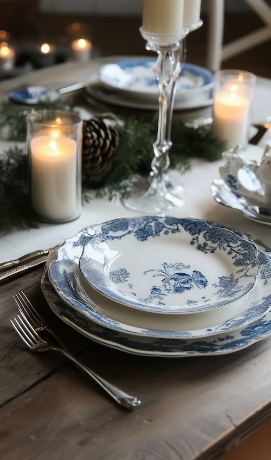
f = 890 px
The estimated depth of the silver fork @ <46, 346> from the camera is 0.96 m.
The glass candle holder @ <55, 164> is at a depth of 1.22 m.
Between the crystal candlestick @ <163, 142> and the stacked plate @ <144, 85>, the one that comes first in depth is the crystal candlestick.
